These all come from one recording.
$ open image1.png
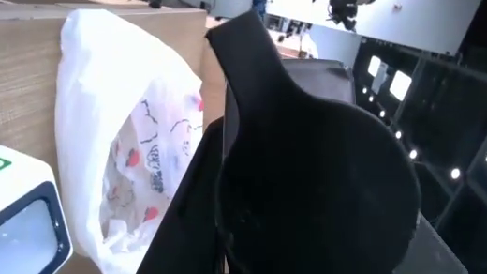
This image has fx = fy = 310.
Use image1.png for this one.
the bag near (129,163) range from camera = 484 mm.
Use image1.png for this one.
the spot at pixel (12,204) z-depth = 205 mm.
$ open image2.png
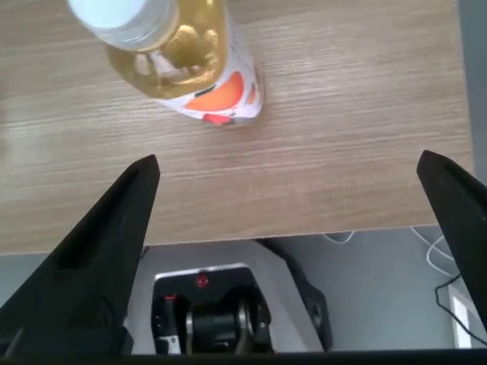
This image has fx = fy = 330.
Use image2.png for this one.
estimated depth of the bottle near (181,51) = 155 mm.
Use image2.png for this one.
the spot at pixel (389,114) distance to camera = 260 mm.
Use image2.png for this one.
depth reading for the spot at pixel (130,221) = 97 mm.
